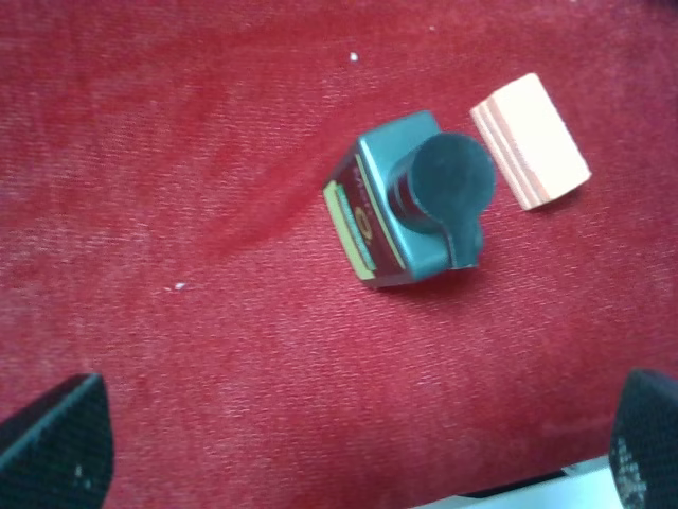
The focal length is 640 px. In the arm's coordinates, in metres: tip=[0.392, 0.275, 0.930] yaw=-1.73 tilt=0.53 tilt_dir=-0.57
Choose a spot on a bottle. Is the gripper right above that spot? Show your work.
Bottle: pixel (408, 193)
Spot straight below the gripper: (255, 348)
Gap right in the image ≈ 0.039 m
Gap up in the image ≈ 0.060 m
Image right, in the arm's axes = (cos(yaw), sin(yaw)) = (cos(-1.73), sin(-1.73)) = (-0.159, -0.987)
Image up, in the arm's axes = (-sin(yaw), cos(yaw)) = (0.987, -0.159)
Move = gap right * image right + gap up * image up = 0.039 * (-0.159, -0.987) + 0.060 * (0.987, -0.159) = (0.053, -0.048) m
Goal = tip + move = (0.392, 0.275) + (0.053, -0.048) = (0.445, 0.227) m
Length of the move = sqrt(0.053^2 + (-0.048)^2) = 0.072 m
Lined up (within 0.02 m)? 0.072 >= 0.02, so no
